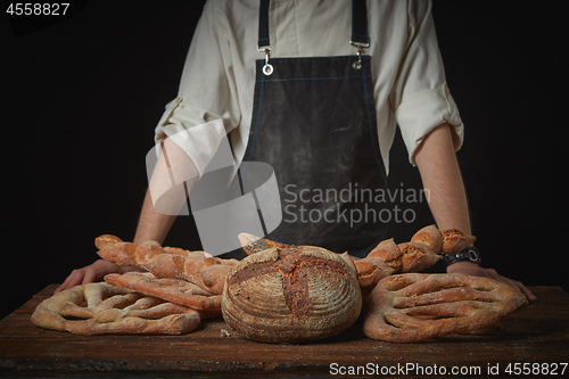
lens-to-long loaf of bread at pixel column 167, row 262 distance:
1.3 m
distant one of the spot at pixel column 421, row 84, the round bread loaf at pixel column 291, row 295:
the spot at pixel column 421, row 84
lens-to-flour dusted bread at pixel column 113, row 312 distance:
1.3 m
